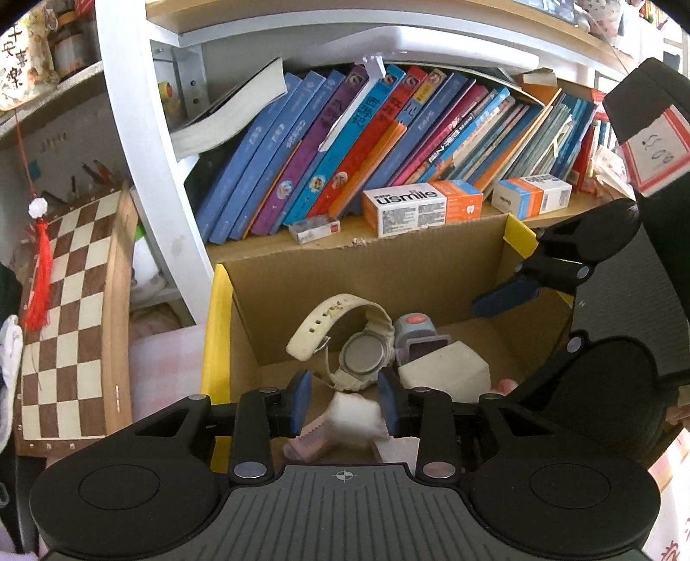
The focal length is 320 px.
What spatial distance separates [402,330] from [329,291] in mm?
65

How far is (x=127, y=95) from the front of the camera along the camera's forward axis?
174 millimetres

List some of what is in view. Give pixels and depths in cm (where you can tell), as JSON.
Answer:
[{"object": "small white charger", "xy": [354, 417]}, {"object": "usmile carton", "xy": [413, 207], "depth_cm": 35.1}, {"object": "cardboard box", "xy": [367, 276], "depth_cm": 24.3}, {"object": "chessboard", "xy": [69, 311], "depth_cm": 21.5}, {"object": "cream wristwatch", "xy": [345, 345], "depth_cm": 27.4}]

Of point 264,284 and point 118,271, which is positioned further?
point 118,271

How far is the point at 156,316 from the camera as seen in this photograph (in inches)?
14.62

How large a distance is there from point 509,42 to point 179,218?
22.15 inches

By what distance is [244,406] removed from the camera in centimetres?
8.8

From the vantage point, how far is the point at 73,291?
0.734 feet

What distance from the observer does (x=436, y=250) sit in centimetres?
24.2

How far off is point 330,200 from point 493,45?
25.9cm

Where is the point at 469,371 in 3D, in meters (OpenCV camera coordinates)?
(0.082, 0.048, 0.198)

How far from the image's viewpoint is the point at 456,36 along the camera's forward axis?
185mm

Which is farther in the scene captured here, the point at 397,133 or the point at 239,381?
the point at 397,133

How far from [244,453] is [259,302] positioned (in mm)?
179

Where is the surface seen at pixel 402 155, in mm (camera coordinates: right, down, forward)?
(69, -175, 366)

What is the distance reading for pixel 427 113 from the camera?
339 millimetres

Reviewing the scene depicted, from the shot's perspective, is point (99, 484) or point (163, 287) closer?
point (99, 484)

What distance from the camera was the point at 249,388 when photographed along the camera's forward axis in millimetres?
212
